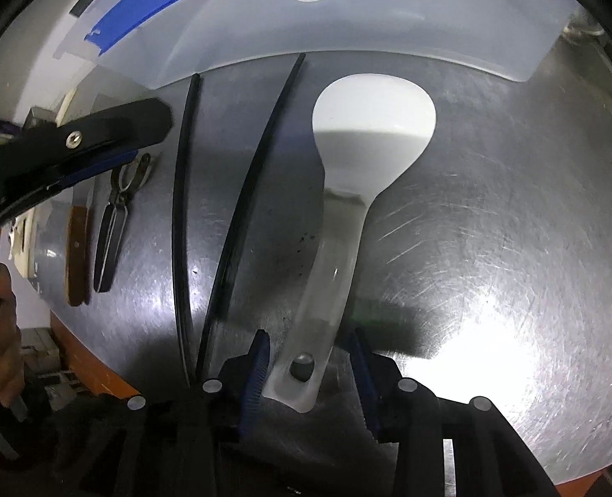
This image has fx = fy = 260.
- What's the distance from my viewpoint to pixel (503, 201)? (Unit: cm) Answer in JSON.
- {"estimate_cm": 11.2}
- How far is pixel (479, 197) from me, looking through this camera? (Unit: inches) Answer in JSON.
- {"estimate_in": 4.6}
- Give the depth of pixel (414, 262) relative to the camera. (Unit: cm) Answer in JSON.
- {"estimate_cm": 12.7}
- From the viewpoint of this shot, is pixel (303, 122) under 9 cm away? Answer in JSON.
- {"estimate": false}
